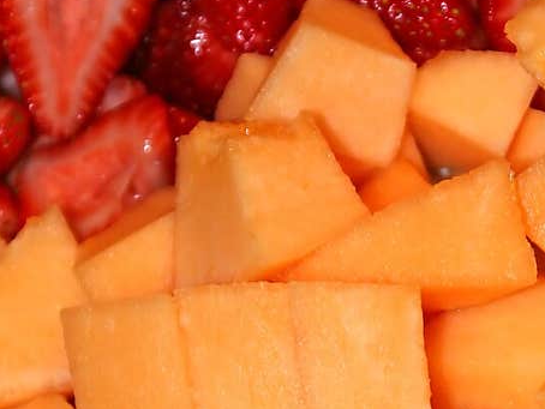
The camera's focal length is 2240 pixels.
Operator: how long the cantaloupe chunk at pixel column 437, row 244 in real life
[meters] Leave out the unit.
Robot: 0.040
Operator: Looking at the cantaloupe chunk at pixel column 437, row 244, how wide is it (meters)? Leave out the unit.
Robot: 0.021
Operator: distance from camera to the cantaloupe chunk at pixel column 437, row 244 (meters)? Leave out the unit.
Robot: 0.379
